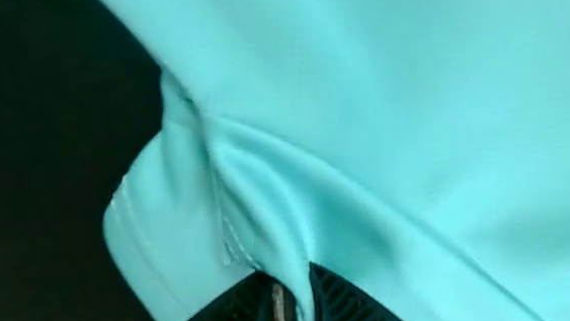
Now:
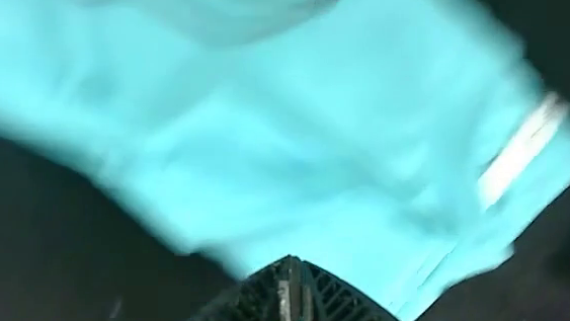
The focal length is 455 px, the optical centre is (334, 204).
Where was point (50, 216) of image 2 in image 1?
[46, 104]
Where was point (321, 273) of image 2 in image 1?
on the gripper
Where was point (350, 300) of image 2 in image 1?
on the gripper
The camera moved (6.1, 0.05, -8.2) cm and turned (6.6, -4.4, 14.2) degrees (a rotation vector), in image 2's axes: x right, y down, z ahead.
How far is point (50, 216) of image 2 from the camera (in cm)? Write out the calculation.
Match in image 1: (46, 104)
Lens distortion: small
Without the rotation = (46, 104) rotated by (-6.6, 4.4, -14.2) degrees = (87, 226)
Disparity in x = 87 - 50 = 37 px
Pixels from centre = 87 - 334 = -247 px
Depth = (focal length × move right - pixels from centre × move ahead) / disparity = (455 × 6.1 - (-247) × (-8.2)) / 37 = (2775.5 - 2025.4) / 37 = 750.1 / 37 = 20.3 cm
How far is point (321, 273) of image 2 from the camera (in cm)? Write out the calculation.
Match in image 1: it moves with the camera, so can't triangulate
Depth ≈ 12.5 cm
